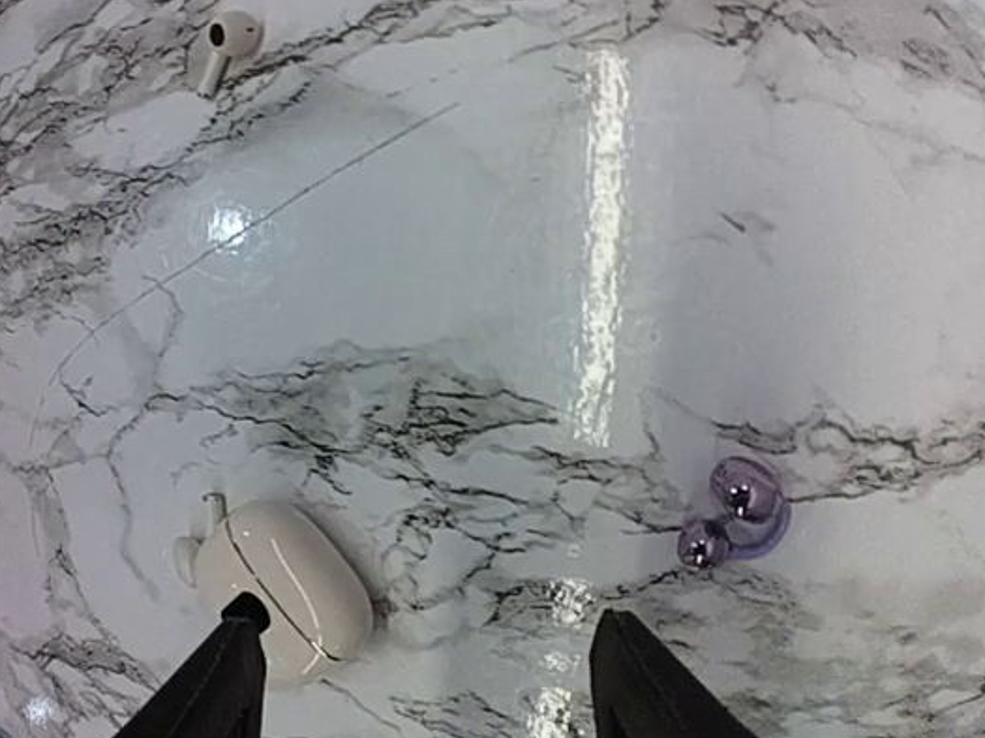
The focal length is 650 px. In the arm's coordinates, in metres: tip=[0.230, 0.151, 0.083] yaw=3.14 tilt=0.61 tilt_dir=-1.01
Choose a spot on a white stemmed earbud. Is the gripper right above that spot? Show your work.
White stemmed earbud: pixel (233, 34)
Spot straight below the gripper: (524, 536)
Gap right in the image ≈ -0.083 m
Gap up in the image ≈ 0.147 m
Image right, in the arm's axes = (cos(yaw), sin(yaw)) = (cos(3.14), sin(3.14)) = (-1.000, 0.002)
Image up, in the arm's axes = (-sin(yaw), cos(yaw)) = (-0.002, -1.000)
Move = gap right × image right + gap up × image up = -0.083 × (-1.000, 0.002) + 0.147 × (-0.002, -1.000) = (0.083, -0.147) m
Target = tip + move = (0.230, 0.151) + (0.083, -0.147) = (0.313, 0.004) m
Length of the move = √(0.083² + (-0.147)²) = 0.169 m
Lined up (within 0.02 m)? 0.169 ≥ 0.02, so no
